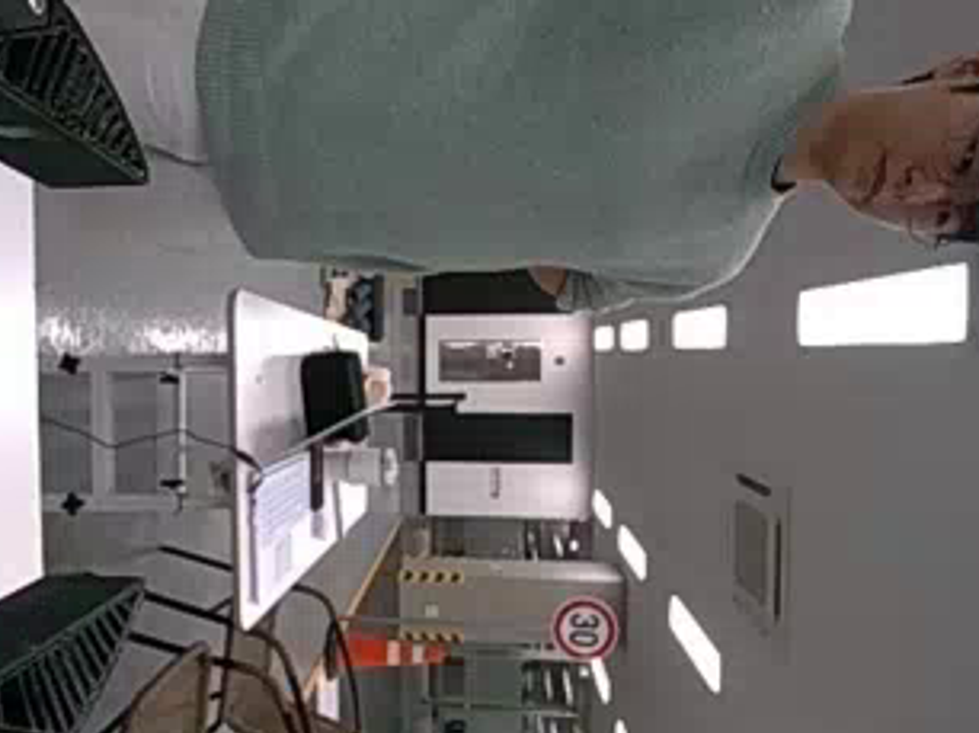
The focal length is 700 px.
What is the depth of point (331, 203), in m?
0.792
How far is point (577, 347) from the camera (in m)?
9.099
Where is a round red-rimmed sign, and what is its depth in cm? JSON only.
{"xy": [587, 628], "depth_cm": 479.3}
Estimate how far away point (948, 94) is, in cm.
64.5
